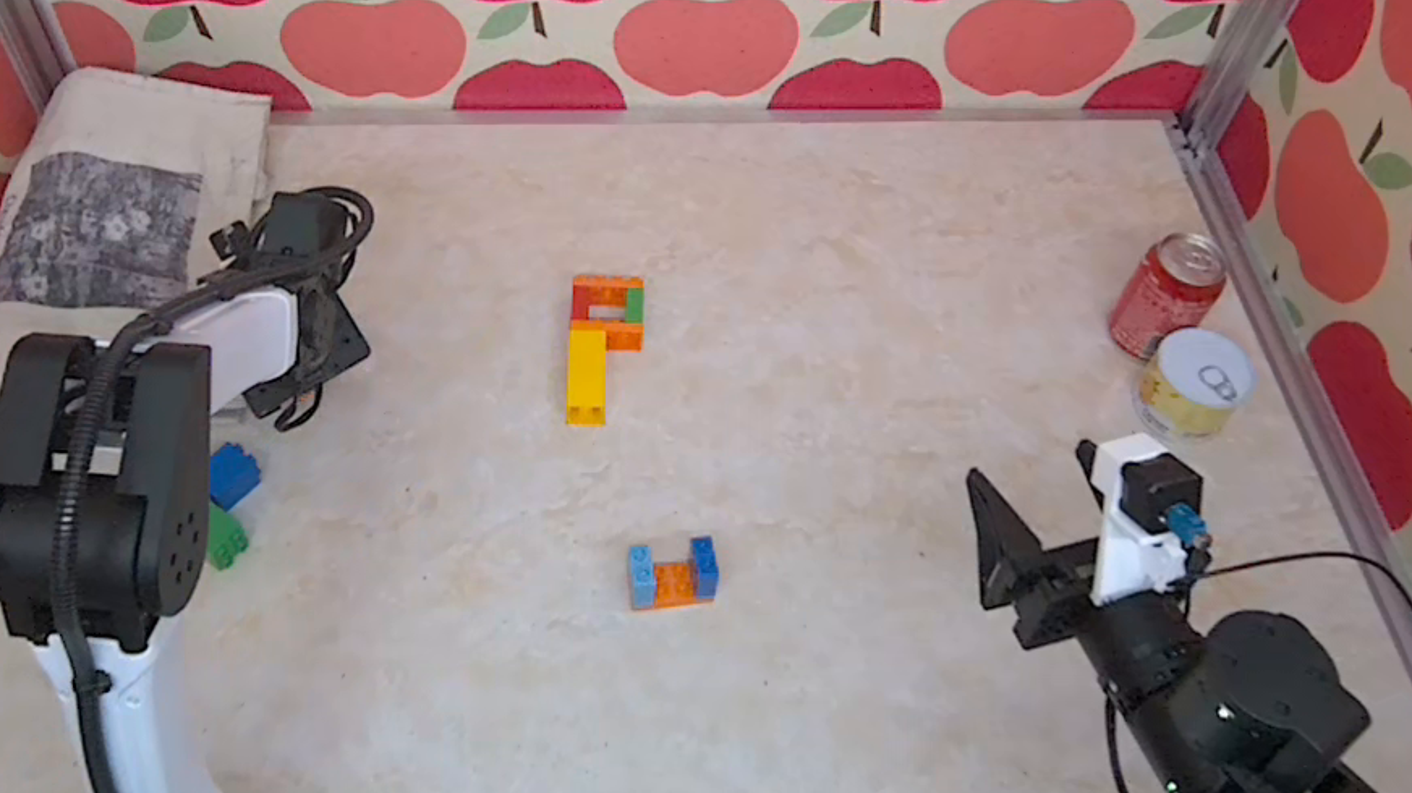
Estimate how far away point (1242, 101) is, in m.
1.216
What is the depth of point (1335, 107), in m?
1.064
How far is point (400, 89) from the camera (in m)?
1.270
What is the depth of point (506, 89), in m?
1.269
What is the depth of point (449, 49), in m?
1.230
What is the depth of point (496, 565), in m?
0.933
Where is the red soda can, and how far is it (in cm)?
(1178, 284), 96.5 cm
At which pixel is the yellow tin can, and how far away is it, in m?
(1190, 384), 0.962 m
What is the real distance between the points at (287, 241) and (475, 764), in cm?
39.1
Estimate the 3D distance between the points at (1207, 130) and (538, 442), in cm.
80.2
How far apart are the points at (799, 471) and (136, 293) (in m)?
0.586
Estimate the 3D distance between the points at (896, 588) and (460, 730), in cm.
34.7
